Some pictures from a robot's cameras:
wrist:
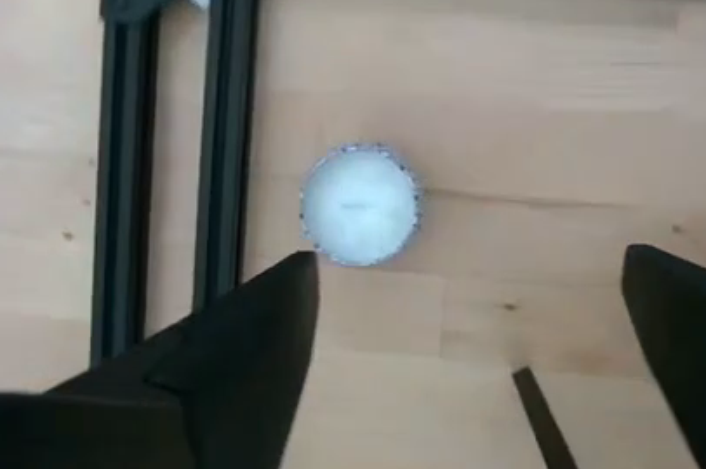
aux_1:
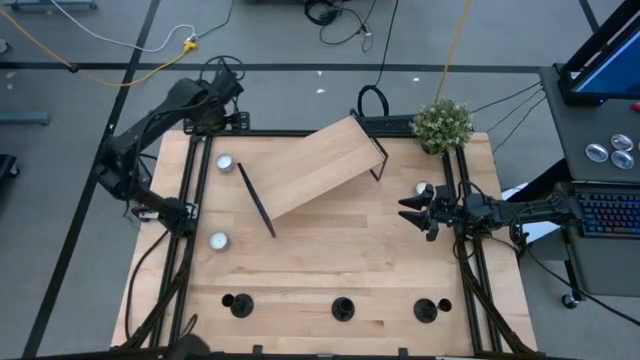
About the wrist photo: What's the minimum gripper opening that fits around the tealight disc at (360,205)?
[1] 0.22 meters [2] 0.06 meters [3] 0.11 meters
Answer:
2
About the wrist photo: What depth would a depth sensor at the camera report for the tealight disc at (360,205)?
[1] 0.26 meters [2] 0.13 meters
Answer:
1
